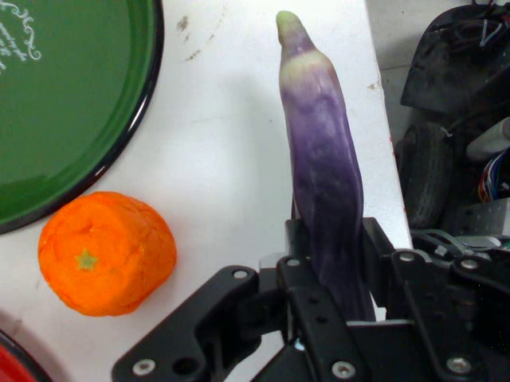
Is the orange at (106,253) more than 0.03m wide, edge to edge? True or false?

true

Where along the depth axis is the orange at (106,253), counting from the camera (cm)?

22.5cm

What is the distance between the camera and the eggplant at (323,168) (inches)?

7.3in

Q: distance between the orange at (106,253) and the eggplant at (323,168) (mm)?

110mm

